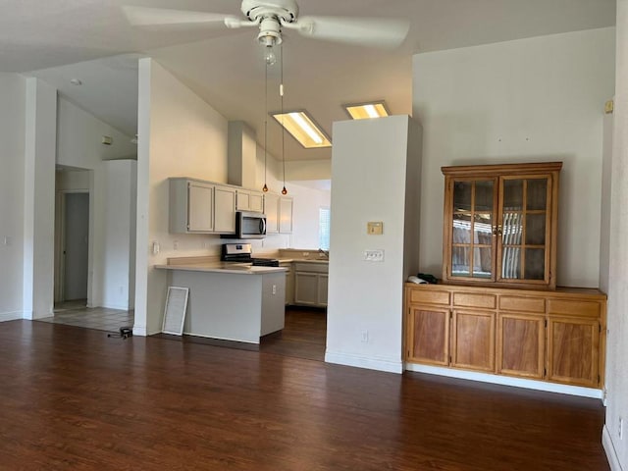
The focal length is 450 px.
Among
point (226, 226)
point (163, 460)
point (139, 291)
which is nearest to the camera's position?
point (163, 460)

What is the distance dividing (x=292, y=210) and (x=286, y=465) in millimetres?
6632

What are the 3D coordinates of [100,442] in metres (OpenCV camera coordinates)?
(-1.32, 1.28, 2.80)

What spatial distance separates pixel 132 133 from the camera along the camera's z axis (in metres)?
7.88

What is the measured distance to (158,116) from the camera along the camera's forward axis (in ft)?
18.3

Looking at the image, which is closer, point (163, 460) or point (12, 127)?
point (163, 460)

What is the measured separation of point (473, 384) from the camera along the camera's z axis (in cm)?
404

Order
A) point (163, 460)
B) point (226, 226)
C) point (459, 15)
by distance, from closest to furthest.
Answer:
point (163, 460)
point (459, 15)
point (226, 226)

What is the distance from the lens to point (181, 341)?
536cm

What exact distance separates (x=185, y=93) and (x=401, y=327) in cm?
417

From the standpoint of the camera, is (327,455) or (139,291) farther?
(139,291)

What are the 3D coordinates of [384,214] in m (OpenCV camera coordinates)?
(0.68, -0.20, 4.38)

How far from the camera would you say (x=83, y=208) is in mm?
8375

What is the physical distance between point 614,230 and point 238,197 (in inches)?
201

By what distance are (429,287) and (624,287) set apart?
1.92 meters

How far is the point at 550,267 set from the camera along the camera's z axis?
397 centimetres

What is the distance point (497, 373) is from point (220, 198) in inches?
164

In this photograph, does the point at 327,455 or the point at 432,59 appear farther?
the point at 432,59

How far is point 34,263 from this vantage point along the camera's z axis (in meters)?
6.47

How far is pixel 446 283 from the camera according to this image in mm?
4320

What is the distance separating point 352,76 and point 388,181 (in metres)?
1.82

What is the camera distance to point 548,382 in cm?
389

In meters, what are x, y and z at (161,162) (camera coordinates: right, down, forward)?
(-1.90, -0.91, 5.66)
